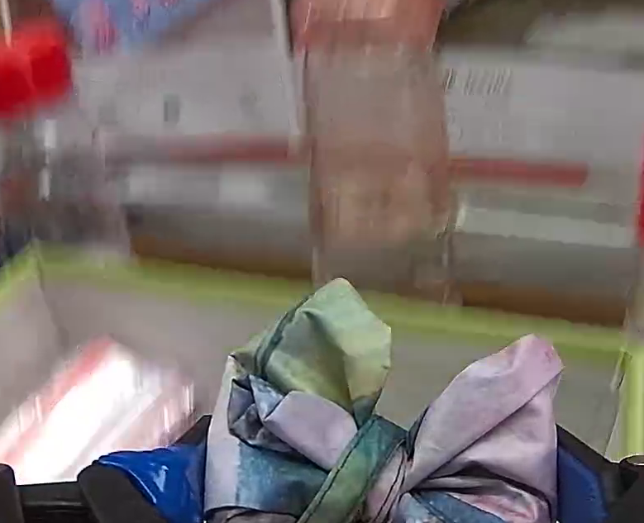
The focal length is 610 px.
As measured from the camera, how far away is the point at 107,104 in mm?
376

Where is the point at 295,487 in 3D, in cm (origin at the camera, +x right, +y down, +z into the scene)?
(-0.5, 4.2, 10.9)

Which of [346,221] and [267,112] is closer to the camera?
[346,221]

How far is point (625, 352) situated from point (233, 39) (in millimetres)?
259

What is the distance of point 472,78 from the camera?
30.2cm

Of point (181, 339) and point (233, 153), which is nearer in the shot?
point (181, 339)

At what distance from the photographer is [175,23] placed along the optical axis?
1.088 feet

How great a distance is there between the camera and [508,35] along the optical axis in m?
0.28

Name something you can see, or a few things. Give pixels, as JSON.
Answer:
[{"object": "knotted cloth", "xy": [372, 448]}]

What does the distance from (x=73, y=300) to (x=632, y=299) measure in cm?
25.1

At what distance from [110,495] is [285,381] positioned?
47mm

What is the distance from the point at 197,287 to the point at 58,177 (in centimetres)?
9.6

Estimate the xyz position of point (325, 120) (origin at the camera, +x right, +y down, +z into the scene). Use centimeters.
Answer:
(0.1, -5.1, 21.7)

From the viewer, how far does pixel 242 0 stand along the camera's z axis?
0.31m

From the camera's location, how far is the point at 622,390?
0.577 feet

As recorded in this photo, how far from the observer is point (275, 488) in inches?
4.21

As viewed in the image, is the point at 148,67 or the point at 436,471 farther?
the point at 148,67

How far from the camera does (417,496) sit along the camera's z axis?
109 millimetres
